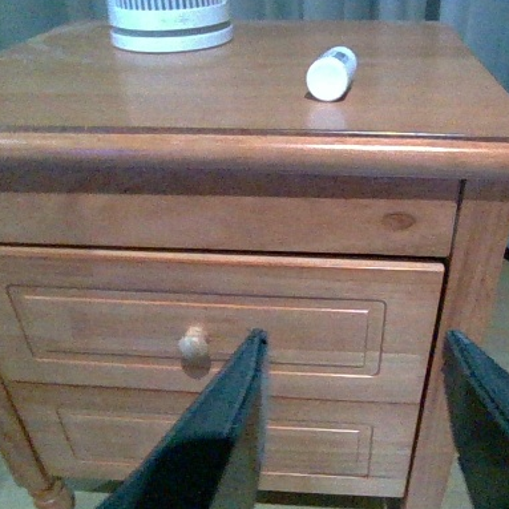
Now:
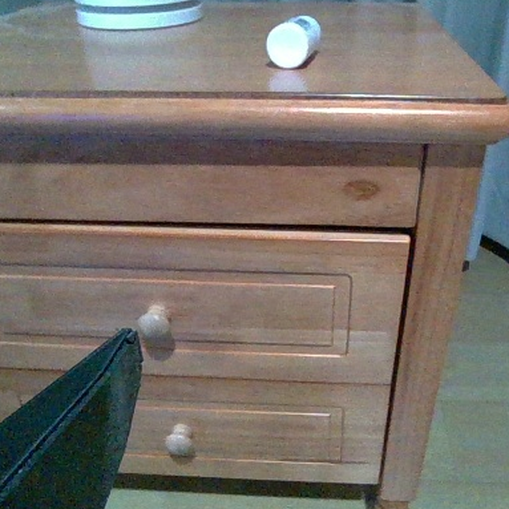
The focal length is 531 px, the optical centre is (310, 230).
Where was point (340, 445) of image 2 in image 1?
[368, 460]
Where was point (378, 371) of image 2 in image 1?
[408, 391]
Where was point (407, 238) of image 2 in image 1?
[441, 267]
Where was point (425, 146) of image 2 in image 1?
[463, 181]
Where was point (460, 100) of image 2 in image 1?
[498, 138]
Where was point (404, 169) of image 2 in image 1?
[441, 202]
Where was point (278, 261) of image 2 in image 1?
[315, 287]
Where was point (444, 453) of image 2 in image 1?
hidden
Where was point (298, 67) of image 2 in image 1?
[336, 99]
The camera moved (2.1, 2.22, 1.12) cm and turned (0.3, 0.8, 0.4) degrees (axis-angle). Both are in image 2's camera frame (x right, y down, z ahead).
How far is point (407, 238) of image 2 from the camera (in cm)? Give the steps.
Match in image 1: (441, 267)
Lens distortion: small
With the camera's turn undone = (441, 267) rotated by (-0.3, -0.8, -0.4) degrees = (433, 269)
Shift in y = 269 - 238 = 31 px
Pixels from centre = 269 - 230 = 39 px
Depth = (focal length × move down - pixels from centre × move ahead) / shift = (531 × 2.22 - 39 × 1.12) / 31 = (1178.82 - 43.68) / 31 = 1135.14 / 31 = 36.6 cm
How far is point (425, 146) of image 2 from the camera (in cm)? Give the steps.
Match in image 1: (463, 181)
Lens distortion: small
With the camera's turn undone = (463, 181) rotated by (-0.3, -0.8, -0.4) degrees = (455, 183)
Shift in y = 183 - 146 = 37 px
Pixels from centre = 183 - 230 = -47 px
Depth = (focal length × move down - pixels from centre × move ahead) / shift = (531 × 2.22 - (-47) × 1.12) / 37 = (1178.82 - (-52.64)) / 37 = 1231.46 / 37 = 33.3 cm
